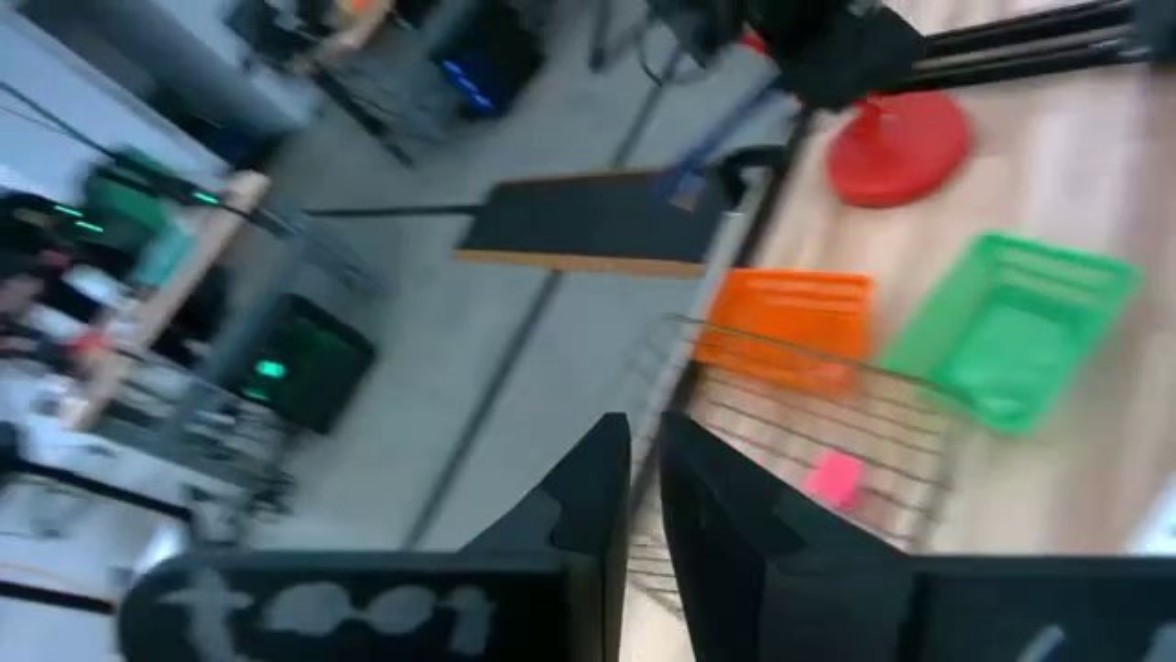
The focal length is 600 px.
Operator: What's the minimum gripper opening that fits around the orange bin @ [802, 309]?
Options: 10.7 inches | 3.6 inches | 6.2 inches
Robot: 6.2 inches
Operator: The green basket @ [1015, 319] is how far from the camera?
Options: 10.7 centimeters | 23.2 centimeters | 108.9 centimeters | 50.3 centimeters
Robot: 50.3 centimeters
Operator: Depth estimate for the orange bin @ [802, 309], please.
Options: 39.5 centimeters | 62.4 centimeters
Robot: 62.4 centimeters
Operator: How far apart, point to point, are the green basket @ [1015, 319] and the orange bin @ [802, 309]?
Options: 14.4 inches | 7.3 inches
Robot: 7.3 inches
